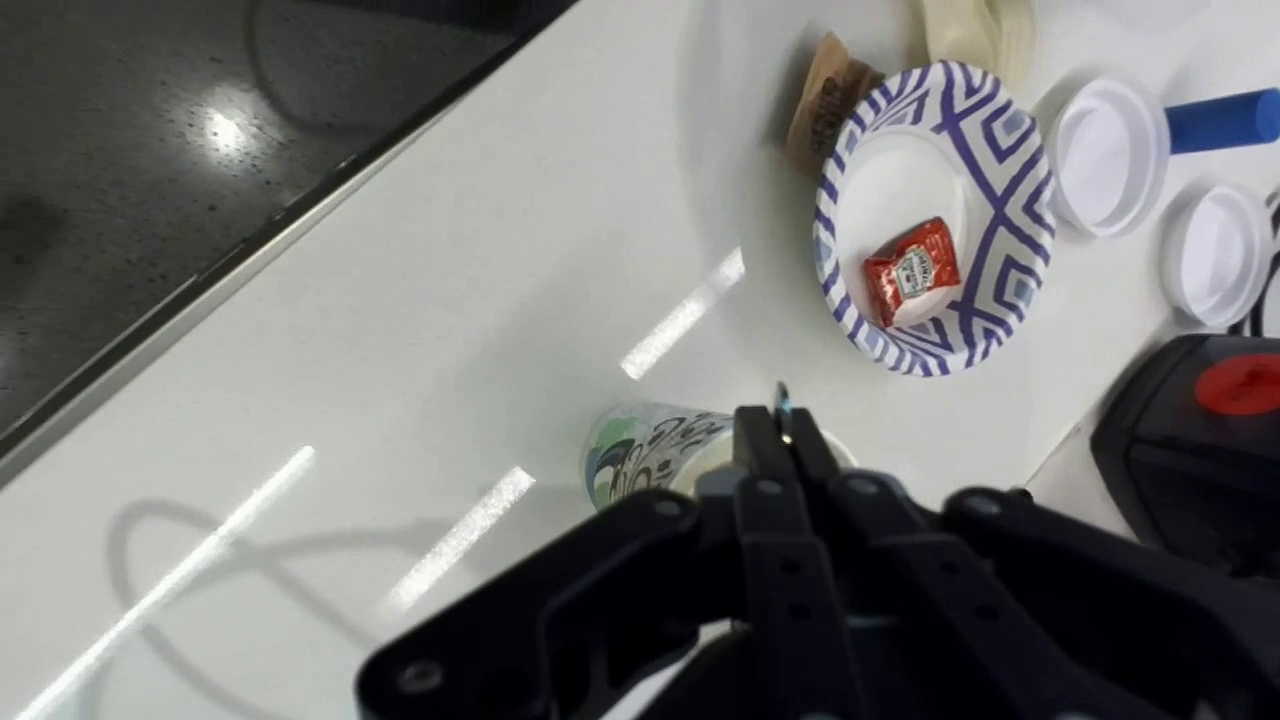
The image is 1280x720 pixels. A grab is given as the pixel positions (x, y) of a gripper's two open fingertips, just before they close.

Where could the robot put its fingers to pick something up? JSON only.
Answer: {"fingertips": [[849, 384], [870, 236]]}

